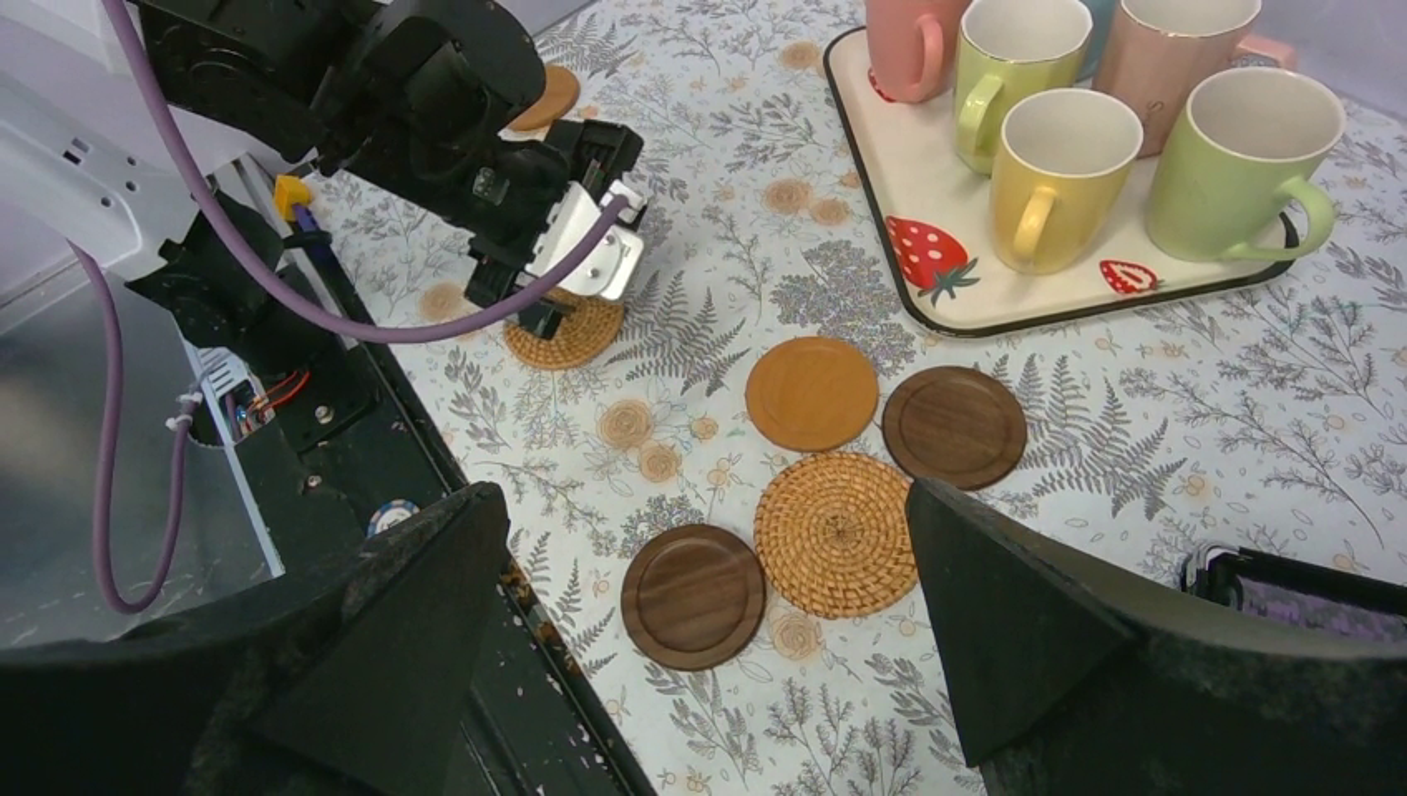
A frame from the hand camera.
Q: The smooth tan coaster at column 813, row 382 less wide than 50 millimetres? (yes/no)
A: No
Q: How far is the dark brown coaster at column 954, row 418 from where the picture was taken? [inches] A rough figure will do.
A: 18 inches
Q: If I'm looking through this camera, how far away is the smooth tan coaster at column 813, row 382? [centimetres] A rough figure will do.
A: 50 centimetres
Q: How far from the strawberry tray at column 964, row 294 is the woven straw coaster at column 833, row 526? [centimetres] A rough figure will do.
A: 20 centimetres
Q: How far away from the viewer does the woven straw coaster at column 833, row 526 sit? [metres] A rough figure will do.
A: 0.45 metres
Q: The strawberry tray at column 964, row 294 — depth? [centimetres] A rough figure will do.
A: 51 centimetres
